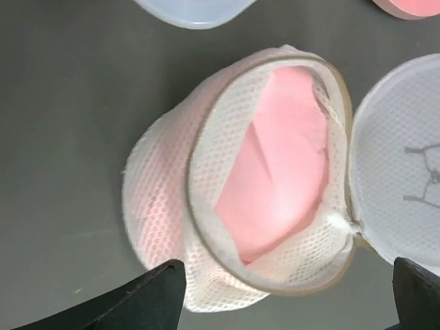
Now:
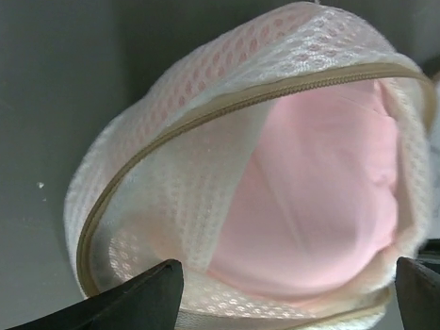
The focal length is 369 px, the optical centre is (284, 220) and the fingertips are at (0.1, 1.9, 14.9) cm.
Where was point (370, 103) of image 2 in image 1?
[312, 104]
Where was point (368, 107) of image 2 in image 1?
[311, 106]
